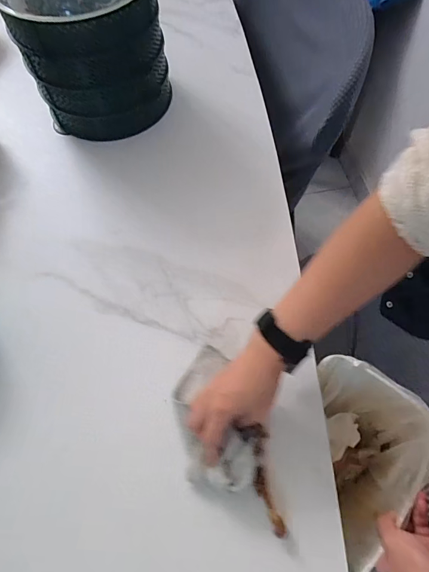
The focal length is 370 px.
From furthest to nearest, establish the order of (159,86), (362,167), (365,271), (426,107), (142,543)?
(362,167)
(426,107)
(159,86)
(142,543)
(365,271)

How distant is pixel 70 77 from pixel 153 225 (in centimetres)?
24.8

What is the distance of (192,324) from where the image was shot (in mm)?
515

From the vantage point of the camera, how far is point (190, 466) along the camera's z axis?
17.07 inches

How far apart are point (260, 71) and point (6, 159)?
64.8 cm

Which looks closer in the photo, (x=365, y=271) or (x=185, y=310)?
(x=365, y=271)

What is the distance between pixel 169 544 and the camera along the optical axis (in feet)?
1.500

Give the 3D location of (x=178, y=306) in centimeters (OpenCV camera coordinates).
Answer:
(-5.1, 2.8, 52.6)

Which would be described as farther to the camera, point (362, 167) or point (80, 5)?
point (362, 167)

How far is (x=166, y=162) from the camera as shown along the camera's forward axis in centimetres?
63.1

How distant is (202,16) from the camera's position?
81.1cm

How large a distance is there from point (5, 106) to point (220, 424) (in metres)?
0.702

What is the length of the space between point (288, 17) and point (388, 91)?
587 mm

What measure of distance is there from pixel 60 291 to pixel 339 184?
1244 millimetres

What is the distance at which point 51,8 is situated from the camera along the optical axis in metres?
0.526

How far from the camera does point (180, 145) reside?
0.648 meters

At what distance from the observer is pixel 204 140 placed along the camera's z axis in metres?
0.660

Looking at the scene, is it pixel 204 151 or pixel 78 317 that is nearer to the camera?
pixel 78 317

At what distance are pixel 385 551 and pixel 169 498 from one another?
24.8 centimetres

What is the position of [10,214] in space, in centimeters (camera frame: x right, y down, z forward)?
(-32.6, -11.6, 58.9)

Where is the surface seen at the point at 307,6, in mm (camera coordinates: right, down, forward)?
(216, -651, 817)

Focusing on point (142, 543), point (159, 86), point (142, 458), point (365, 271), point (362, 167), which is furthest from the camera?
point (362, 167)

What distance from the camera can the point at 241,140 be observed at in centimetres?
67.1
